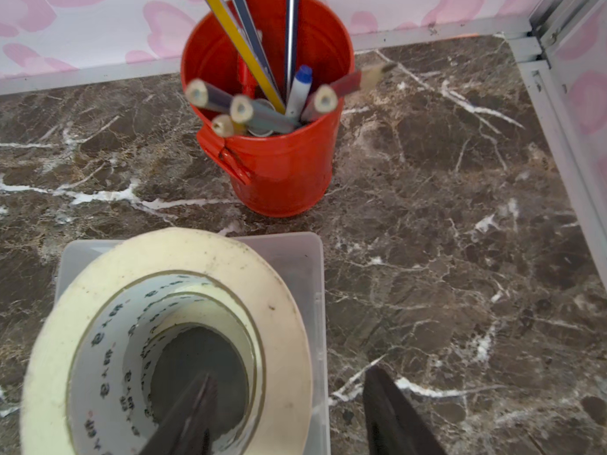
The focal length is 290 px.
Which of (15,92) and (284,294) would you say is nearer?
(284,294)

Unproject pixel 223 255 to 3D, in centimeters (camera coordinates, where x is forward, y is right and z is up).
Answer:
(12.7, -3.6, -1.1)

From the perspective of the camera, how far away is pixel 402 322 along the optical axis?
232 millimetres

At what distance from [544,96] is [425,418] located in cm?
31.7

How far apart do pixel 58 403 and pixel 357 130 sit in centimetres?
26.8

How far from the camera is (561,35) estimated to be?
1.092 ft

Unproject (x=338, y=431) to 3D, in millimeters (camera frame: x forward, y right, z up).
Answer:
(210, 24, -134)

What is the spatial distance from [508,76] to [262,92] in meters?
0.257

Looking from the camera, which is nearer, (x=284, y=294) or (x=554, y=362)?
(x=284, y=294)

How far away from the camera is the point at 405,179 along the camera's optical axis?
0.867ft

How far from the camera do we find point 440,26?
33.4 centimetres

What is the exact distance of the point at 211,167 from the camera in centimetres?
26.4

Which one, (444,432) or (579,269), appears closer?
(444,432)

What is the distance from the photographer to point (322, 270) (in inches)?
7.21

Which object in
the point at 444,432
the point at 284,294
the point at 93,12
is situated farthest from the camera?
the point at 93,12

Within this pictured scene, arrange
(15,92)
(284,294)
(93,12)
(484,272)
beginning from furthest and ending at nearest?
(15,92) > (93,12) > (484,272) > (284,294)

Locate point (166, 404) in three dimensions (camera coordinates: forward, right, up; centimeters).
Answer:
(21.0, -10.1, -12.1)

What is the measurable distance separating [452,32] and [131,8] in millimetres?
333

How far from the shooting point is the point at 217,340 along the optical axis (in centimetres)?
22.2

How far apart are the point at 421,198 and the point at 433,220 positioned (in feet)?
0.066

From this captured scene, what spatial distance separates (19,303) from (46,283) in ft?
0.081

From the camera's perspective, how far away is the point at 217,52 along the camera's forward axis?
0.173m

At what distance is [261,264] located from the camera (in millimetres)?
127
